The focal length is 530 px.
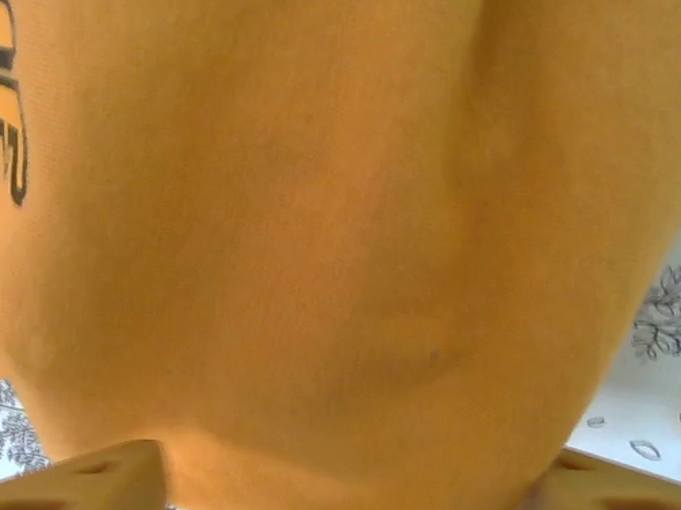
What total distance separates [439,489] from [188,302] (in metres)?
0.052

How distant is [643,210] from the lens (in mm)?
78

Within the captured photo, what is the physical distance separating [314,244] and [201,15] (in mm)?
41

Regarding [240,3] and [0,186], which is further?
[0,186]

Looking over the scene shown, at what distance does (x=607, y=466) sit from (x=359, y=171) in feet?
0.191

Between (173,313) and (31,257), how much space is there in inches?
1.13

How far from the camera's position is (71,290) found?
0.307 feet

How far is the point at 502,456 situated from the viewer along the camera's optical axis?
80 millimetres

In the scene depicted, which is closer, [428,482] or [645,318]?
[428,482]

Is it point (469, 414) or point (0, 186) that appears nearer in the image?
point (469, 414)

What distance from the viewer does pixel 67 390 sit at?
98mm

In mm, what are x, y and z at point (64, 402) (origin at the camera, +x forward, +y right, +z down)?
(99, -53, 28)

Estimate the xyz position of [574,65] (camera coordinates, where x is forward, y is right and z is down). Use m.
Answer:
(0.079, 0.034, -0.028)

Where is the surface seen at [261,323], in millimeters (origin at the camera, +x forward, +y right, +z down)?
(91, -13, 12)

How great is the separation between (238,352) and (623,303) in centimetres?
6.2

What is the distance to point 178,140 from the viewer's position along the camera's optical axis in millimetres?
91

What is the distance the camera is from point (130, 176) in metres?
0.091

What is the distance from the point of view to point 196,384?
0.094 m

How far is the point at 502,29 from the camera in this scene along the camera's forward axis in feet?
0.272

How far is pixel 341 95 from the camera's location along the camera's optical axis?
0.085 m

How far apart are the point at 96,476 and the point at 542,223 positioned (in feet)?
0.248
